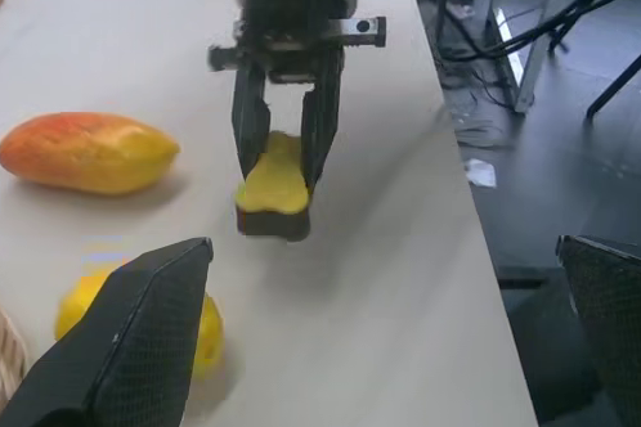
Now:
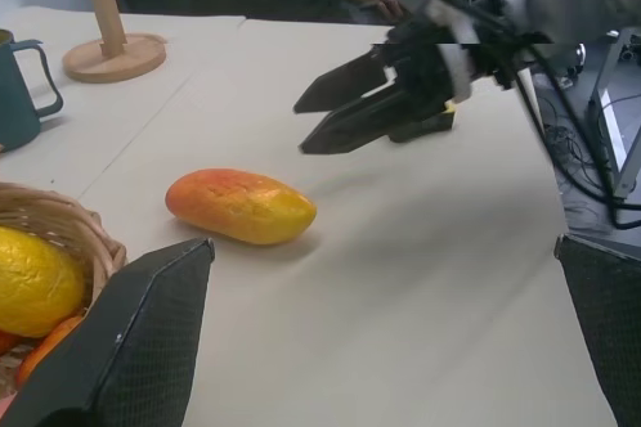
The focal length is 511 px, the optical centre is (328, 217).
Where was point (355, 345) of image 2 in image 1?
[236, 291]
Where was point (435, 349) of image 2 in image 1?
[326, 282]
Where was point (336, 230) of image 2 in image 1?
[209, 168]
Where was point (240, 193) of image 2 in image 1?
[82, 137]
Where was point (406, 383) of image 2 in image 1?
[295, 325]
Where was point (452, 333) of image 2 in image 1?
[343, 262]
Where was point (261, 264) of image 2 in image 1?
[123, 217]
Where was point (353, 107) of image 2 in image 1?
moved
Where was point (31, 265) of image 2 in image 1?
out of view
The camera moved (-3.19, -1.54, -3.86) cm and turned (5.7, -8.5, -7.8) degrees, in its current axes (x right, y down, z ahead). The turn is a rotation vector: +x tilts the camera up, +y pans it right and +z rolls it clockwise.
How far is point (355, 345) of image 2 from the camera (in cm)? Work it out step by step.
Same point in image 1: (236, 291)
Lens distortion: small
With the camera's turn undone = (236, 291) rotated by (-5.7, 8.5, 7.8) degrees = (299, 334)
Shift in x = 299 − 355 = -56 px
Pixels from centre = 299 − 328 = -29 px
Depth = (focal length × move right − pixels from centre × move ahead) ÷ shift = (511 × (-3.19) − (-29) × (-3.86)) ÷ (-56) = (-1630.09 − 111.94) ÷ (-56) = -1742.03 ÷ (-56) = 31.1 cm
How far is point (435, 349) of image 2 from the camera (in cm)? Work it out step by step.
Same point in image 1: (326, 282)
Lens distortion: small
With the camera's turn undone = (326, 282) rotated by (-5.7, 8.5, 7.8) degrees = (390, 340)
Shift in x = 390 − 435 = -45 px
Pixels from centre = 390 − 328 = 62 px
Depth = (focal length × move right − pixels from centre × move ahead) ÷ shift = (511 × (-3.19) − 62 × (-3.86)) ÷ (-45) = (-1630.09 − (-239.32)) ÷ (-45) = -1390.77 ÷ (-45) = 30.9 cm
